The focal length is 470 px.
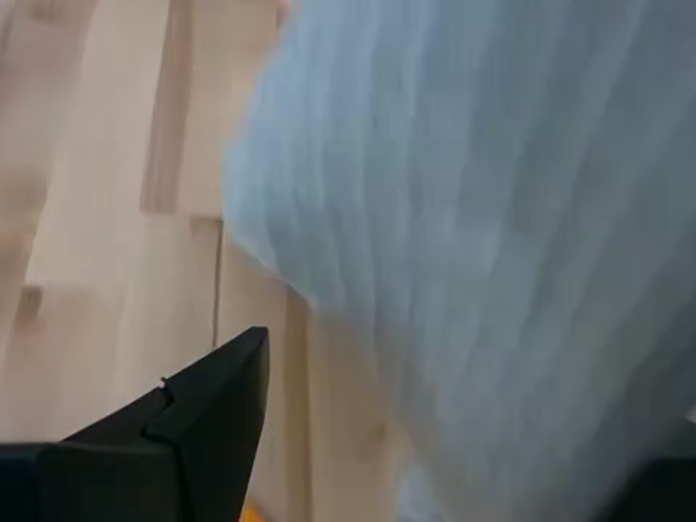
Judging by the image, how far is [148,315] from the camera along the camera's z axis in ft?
0.704

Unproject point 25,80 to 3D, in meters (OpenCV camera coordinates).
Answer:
(-0.180, -0.101, 0.252)

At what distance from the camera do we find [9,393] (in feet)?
0.606

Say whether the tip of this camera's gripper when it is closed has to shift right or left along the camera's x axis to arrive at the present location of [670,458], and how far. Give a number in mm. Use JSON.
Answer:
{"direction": "right", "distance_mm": 32}

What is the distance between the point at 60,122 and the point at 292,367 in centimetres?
18.2

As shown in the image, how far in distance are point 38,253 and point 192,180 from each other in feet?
0.271

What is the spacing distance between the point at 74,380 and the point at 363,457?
131 millimetres

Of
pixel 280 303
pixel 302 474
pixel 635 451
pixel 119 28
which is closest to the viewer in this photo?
pixel 635 451

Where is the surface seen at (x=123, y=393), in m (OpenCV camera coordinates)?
(-0.097, 0.057, 0.197)

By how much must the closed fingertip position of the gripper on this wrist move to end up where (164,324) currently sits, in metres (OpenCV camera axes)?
(-0.091, 0.009, 0.105)

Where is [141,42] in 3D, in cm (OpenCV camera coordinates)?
(-12.9, -13.6, 28.7)

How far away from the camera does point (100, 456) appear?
41mm

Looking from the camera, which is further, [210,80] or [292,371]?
[210,80]

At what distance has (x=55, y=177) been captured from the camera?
0.232 meters

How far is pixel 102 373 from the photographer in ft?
0.649

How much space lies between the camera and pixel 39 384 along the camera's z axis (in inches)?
7.44

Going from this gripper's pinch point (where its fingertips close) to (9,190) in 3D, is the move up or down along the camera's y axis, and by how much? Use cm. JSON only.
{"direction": "up", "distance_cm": 5.5}

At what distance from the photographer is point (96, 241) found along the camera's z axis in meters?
0.223

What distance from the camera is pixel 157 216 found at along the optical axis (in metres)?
0.238

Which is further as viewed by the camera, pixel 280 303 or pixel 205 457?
pixel 280 303

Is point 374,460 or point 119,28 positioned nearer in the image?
point 374,460

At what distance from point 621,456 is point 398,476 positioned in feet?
0.558

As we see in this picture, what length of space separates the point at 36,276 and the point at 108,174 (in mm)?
64

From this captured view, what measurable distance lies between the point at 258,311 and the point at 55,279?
9.5 centimetres

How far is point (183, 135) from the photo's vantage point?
0.265 m

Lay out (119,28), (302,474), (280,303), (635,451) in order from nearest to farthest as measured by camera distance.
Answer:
(635,451) → (302,474) → (280,303) → (119,28)

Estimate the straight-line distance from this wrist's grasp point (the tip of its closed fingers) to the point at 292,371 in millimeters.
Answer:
122
